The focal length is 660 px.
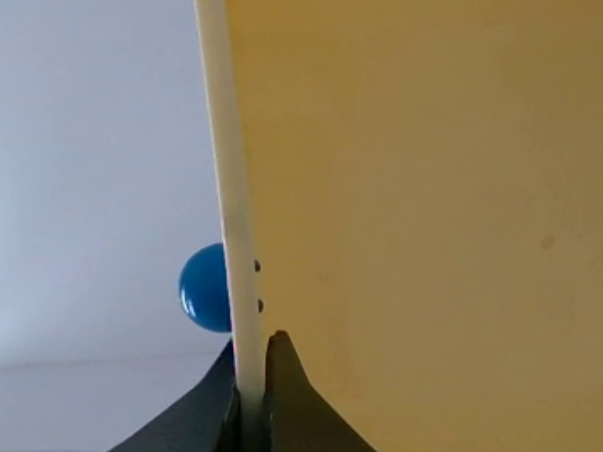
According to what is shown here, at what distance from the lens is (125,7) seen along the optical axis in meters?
0.607

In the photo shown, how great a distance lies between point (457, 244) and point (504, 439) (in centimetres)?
5.9

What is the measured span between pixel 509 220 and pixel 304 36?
76mm

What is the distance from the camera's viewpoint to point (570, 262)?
18.8 cm

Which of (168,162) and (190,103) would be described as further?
(168,162)

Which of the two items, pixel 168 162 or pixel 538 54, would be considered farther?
pixel 168 162

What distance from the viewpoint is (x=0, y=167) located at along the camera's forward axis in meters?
0.691

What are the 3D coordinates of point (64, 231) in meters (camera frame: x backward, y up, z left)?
(-0.753, -0.006, 0.273)

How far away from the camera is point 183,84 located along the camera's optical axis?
2.160 feet

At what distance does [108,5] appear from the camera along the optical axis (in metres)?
0.605

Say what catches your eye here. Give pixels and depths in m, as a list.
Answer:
- blue knob (204,286): 0.140 m

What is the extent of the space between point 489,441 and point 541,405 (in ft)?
0.061

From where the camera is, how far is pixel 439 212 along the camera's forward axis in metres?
0.183

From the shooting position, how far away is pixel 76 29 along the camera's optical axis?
2.014 feet

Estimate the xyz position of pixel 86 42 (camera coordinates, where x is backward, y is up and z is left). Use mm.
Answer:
(-623, 172, 202)

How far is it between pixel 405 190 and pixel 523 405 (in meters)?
0.072

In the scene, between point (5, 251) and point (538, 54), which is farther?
point (5, 251)

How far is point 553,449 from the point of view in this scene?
0.189 m
